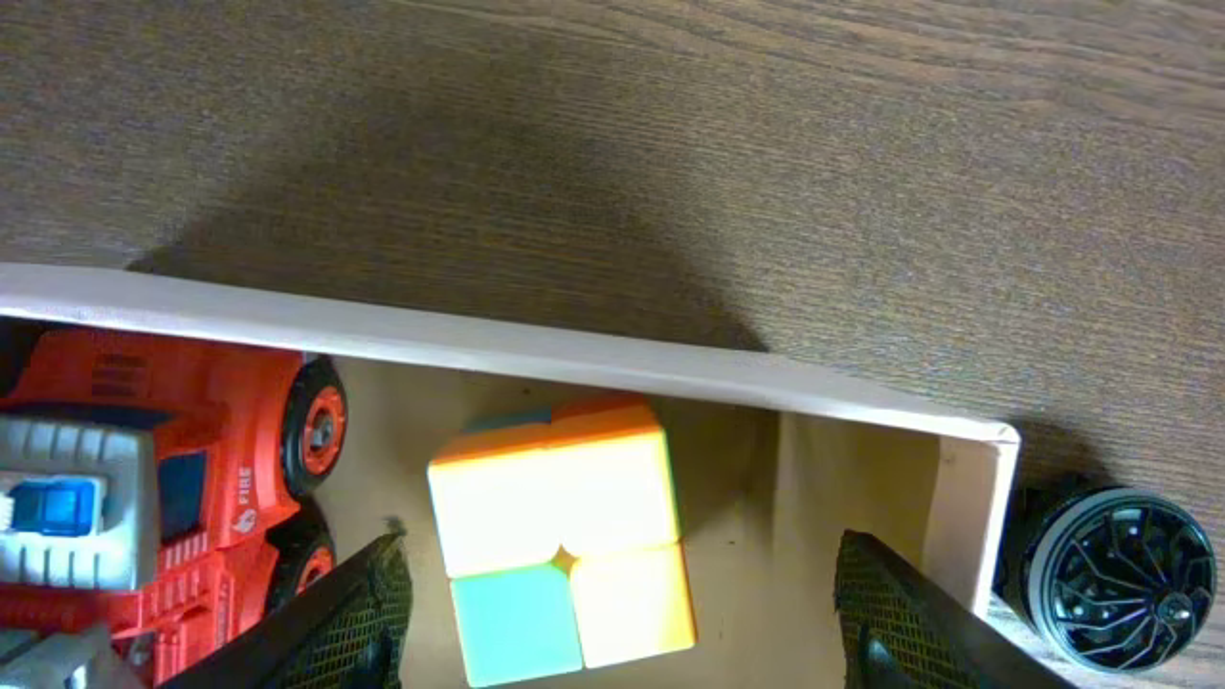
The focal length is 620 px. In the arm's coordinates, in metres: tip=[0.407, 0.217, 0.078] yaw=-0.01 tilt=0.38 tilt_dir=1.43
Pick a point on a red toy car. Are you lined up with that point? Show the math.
Red toy car: pixel (232, 412)
Where the gripper would land: (599, 512)
Offset right in the picture ≈ -0.074 m
Offset up in the picture ≈ 0.018 m
Picture right, in the arm's axes = (cos(yaw), sin(yaw)) = (cos(-0.01), sin(-0.01)) = (1.000, -0.010)
Picture up, in the arm's axes = (-sin(yaw), cos(yaw)) = (0.010, 1.000)
Move = offset right * picture right + offset up * picture up = -0.074 * (1.000, -0.010) + 0.018 * (0.010, 1.000) = (-0.074, 0.019) m
Target = tip + move = (0.407, 0.217) + (-0.074, 0.019) = (0.333, 0.236) m
Length of the move = sqrt((-0.074)^2 + 0.019^2) = 0.076 m
Lined up (within 0.02 m)? 0.076 >= 0.02, so no
